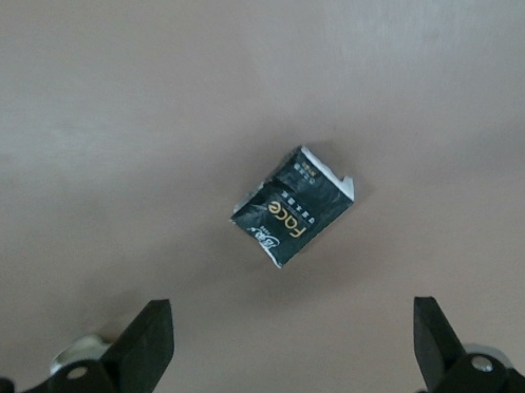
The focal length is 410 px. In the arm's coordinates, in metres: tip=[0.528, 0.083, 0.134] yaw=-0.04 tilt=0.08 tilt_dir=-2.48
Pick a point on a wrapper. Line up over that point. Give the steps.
Wrapper: at (292, 205)
Going straight down, the gripper lands at: (313, 214)
Gap right in the picture ≈ -0.014 m
Gap up in the picture ≈ 0.006 m
Picture right, in the arm's axes = (cos(yaw), sin(yaw)) = (cos(-0.04), sin(-0.04)) = (0.999, -0.040)
Picture up, in the arm's axes = (-sin(yaw), cos(yaw)) = (0.040, 0.999)
Move = gap right × picture right + gap up × picture up = -0.014 × (0.999, -0.040) + 0.006 × (0.040, 0.999) = (-0.014, 0.007) m
Target = tip + move = (0.528, 0.083) + (-0.014, 0.007) = (0.514, 0.090) m
Distance to move = √((-0.014)² + 0.007²) = 0.016 m
Lined up to begin with (within 0.02 m)? 0.016 < 0.02, so yes
